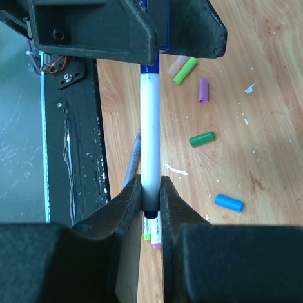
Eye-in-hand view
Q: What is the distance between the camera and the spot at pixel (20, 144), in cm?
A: 49.8
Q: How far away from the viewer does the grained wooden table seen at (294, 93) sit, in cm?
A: 28.0
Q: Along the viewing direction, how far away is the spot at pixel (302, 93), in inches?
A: 10.9
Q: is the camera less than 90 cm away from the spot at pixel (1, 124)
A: Yes.
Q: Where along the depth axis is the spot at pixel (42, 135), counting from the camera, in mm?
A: 471
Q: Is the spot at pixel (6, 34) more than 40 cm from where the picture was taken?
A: Yes.
